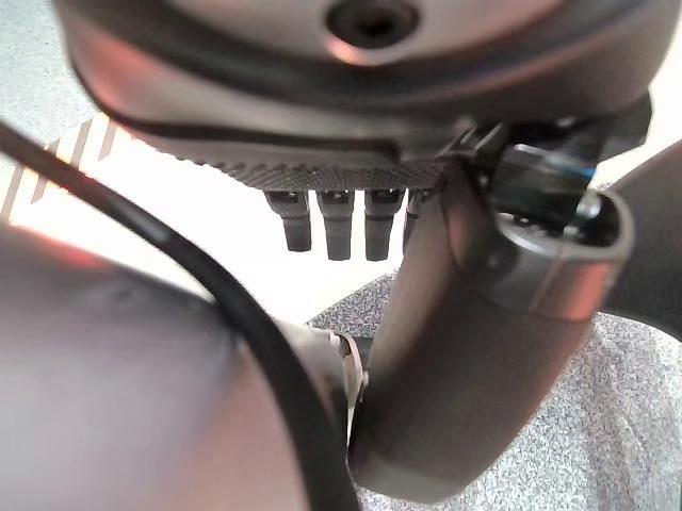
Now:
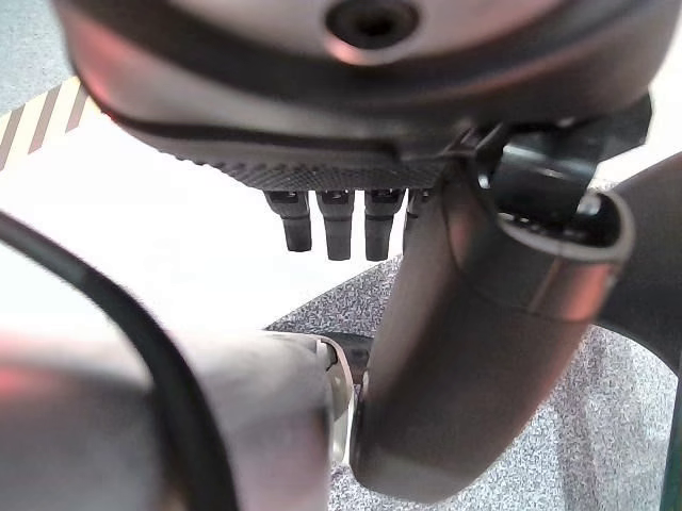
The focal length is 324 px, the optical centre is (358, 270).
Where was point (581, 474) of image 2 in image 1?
[613, 473]
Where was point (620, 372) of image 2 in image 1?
[647, 366]
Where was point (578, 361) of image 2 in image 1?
[602, 357]
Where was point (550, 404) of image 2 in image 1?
[576, 401]
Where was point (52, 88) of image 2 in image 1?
[85, 122]
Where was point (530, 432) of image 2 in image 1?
[557, 431]
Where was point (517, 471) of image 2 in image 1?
[547, 471]
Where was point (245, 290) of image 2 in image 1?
[267, 299]
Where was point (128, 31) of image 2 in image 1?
on the gripper
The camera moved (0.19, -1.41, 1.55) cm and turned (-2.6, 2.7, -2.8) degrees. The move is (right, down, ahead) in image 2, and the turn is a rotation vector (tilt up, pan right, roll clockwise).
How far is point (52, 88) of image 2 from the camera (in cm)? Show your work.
In image 1: (85, 122)
Lens distortion: small
Without the rotation = (85, 122) rotated by (2.6, -2.7, 2.8) degrees = (59, 82)
Shift in x = 59 - 52 = 7 px, too small to triangulate
Depth ≈ 48.2 cm
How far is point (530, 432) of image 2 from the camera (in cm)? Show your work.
In image 1: (557, 431)
Lens distortion: small
Without the rotation = (557, 431) rotated by (2.6, -2.7, 2.8) degrees = (525, 418)
Shift in y = 418 - 432 = -14 px
Pixels from centre = 418 - 270 = 148 px
Depth = (focal length × move down - pixels from centre × move ahead) / shift = (324 × (-1.41) - 148 × 1.55) / (-14) = (-456.84 - 229.4) / (-14) = -686.24 / (-14) = 49.0 cm
